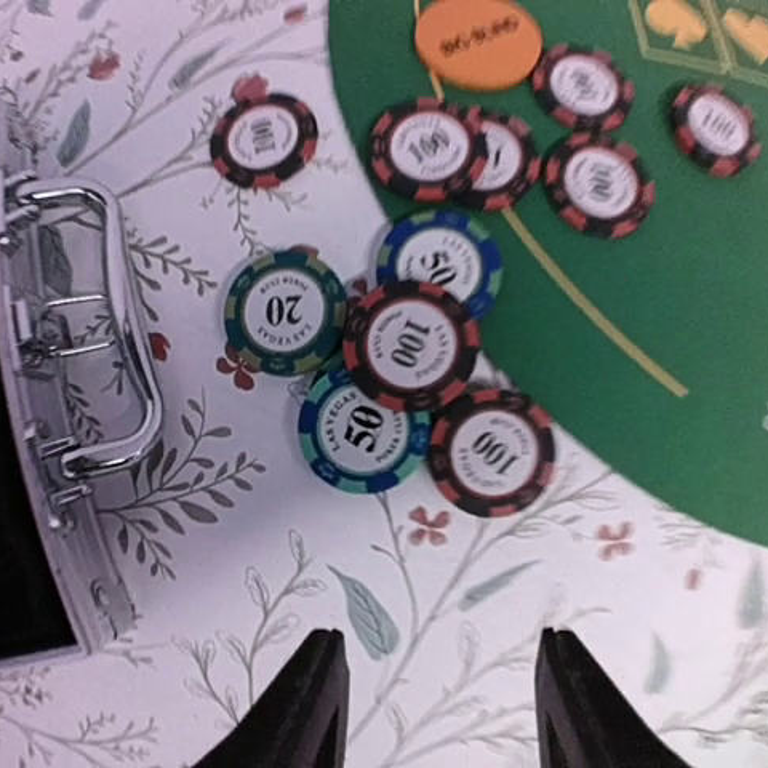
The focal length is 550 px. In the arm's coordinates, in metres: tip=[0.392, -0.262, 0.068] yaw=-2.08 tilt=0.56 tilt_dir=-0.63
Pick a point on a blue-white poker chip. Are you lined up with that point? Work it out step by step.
Blue-white poker chip: pixel (447, 248)
Where the gripper would land: (427, 566)
Gap right in the image: about 0.006 m
Gap up in the image: about 0.100 m
Image right, in the arm's axes = (cos(yaw), sin(yaw)) = (cos(-2.08), sin(-2.08)) = (-0.487, -0.873)
Image up, in the arm's axes = (-sin(yaw), cos(yaw)) = (0.873, -0.487)
Move = gap right * image right + gap up * image up = 0.006 * (-0.487, -0.873) + 0.100 * (0.873, -0.487) = (0.084, -0.054) m
New position = tip + move = (0.392, -0.262) + (0.084, -0.054) = (0.476, -0.316) m
Length of the move = sqrt(0.084^2 + (-0.054)^2) = 0.100 m
Lined up (within 0.02 m)? 0.100 >= 0.02, so no
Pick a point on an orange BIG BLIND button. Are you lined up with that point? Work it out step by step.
Orange BIG BLIND button: pixel (482, 47)
Where the gripper would land: (427, 566)
Gap right in the image: about 0.021 m
Gap up in the image: about 0.184 m
Image right, in the arm's axes = (cos(yaw), sin(yaw)) = (cos(-2.08), sin(-2.08)) = (-0.487, -0.873)
Image up, in the arm's axes = (-sin(yaw), cos(yaw)) = (0.873, -0.487)
Move = gap right * image right + gap up * image up = 0.021 * (-0.487, -0.873) + 0.184 * (0.873, -0.487) = (0.150, -0.108) m
New position = tip + move = (0.392, -0.262) + (0.150, -0.108) = (0.542, -0.370) m
Length of the move = sqrt(0.150^2 + (-0.108)^2) = 0.185 m
Lined up (within 0.02 m)? 0.185 >= 0.02, so no
